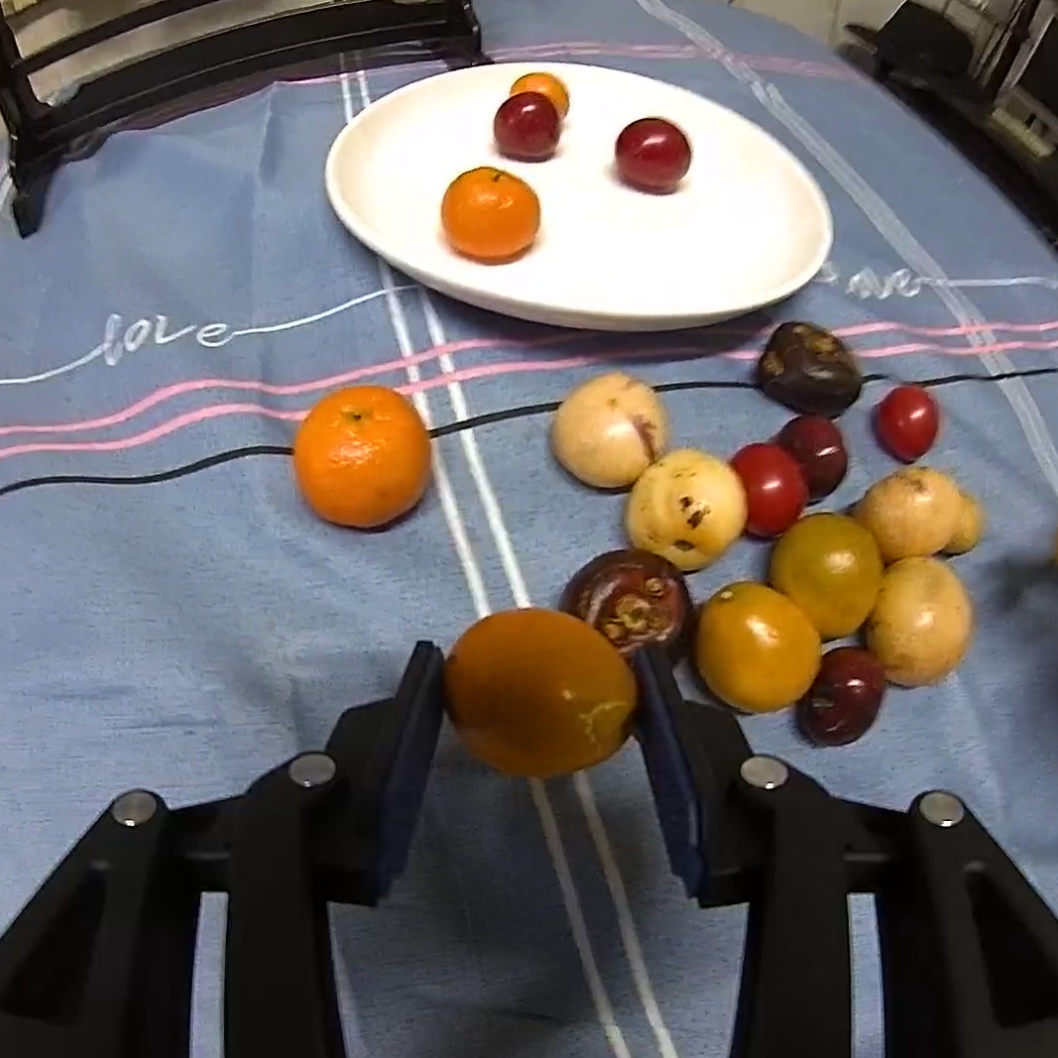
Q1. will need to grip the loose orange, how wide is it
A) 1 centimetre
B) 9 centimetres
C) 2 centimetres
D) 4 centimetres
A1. D

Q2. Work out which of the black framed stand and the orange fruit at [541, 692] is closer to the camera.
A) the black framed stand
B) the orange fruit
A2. B

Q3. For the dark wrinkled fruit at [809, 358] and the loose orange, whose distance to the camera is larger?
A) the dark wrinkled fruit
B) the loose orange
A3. A

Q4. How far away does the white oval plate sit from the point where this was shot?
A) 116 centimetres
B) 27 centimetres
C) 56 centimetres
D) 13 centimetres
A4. B

